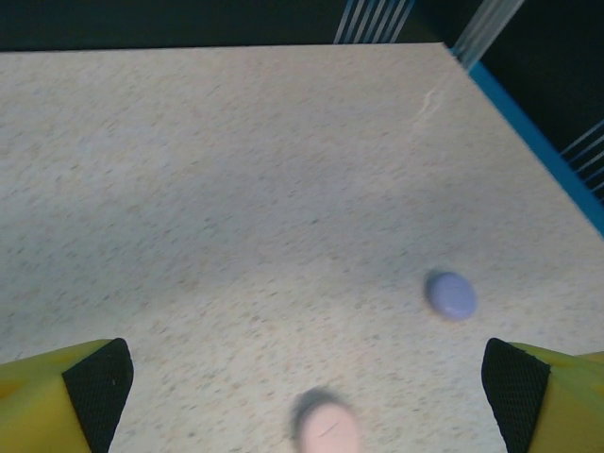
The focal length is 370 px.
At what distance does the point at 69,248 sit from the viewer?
0.306 meters

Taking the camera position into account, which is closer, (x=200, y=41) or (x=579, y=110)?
(x=200, y=41)

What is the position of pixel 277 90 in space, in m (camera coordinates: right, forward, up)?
(-0.031, 0.475, 0.176)

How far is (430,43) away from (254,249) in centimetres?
52.9

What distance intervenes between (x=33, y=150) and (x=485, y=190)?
0.517 meters

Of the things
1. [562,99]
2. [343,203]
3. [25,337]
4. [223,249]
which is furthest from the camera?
[562,99]

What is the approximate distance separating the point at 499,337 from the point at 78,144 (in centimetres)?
46.5

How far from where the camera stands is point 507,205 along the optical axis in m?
0.480

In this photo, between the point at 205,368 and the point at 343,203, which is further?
the point at 343,203

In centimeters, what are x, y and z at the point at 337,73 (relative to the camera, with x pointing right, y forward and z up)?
(5.1, 52.8, 22.0)

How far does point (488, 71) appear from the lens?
2.188 ft

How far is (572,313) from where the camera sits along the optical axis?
41.5 cm

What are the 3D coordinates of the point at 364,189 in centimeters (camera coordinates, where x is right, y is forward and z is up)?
(7.3, 42.7, 4.3)

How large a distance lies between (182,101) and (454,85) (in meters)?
0.431

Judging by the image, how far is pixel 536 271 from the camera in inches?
17.05

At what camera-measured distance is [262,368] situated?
11.76 inches

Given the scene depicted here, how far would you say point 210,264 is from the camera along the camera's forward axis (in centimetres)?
33.2

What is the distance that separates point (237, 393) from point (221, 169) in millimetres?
219

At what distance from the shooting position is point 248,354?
11.87 inches

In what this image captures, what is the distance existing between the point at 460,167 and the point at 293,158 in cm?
23.4

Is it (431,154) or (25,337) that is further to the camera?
(431,154)

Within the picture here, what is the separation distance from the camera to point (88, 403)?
7.9 centimetres

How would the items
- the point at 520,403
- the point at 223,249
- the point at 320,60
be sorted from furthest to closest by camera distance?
1. the point at 320,60
2. the point at 223,249
3. the point at 520,403
